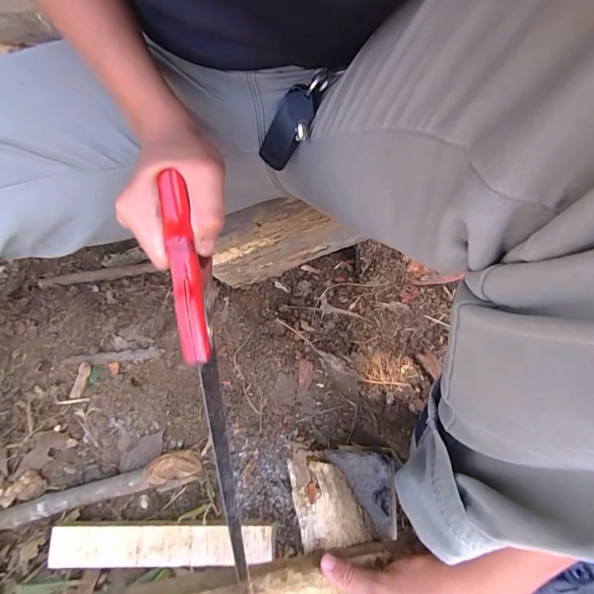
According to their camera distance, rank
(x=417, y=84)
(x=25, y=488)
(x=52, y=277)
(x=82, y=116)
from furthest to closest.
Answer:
(x=52, y=277) → (x=25, y=488) → (x=82, y=116) → (x=417, y=84)

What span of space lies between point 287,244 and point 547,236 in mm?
448

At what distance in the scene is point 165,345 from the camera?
58.5cm

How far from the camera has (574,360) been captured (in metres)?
0.102

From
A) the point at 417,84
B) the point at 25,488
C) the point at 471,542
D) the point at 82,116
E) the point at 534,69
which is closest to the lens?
the point at 534,69

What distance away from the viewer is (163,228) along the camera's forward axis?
0.854 ft

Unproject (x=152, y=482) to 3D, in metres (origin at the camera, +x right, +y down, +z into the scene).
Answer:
(-0.190, 0.243, 0.487)

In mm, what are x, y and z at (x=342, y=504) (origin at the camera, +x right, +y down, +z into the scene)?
(49, 225, 402)

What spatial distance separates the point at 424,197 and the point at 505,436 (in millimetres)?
110

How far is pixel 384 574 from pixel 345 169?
0.325m

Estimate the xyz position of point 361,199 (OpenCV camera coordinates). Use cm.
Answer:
(4.3, -6.5, 24.7)

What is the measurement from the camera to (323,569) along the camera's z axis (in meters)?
0.340

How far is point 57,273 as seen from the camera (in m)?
0.716

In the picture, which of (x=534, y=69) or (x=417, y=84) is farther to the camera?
(x=417, y=84)

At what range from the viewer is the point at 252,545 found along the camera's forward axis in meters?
0.452

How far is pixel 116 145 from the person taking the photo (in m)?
0.353

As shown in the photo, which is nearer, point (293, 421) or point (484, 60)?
point (484, 60)

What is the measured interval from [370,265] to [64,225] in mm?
429

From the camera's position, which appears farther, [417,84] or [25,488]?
[25,488]

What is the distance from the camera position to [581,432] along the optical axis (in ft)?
0.377

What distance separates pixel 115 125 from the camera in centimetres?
35.0

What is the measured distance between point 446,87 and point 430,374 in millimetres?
463

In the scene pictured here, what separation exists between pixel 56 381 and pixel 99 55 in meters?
0.506
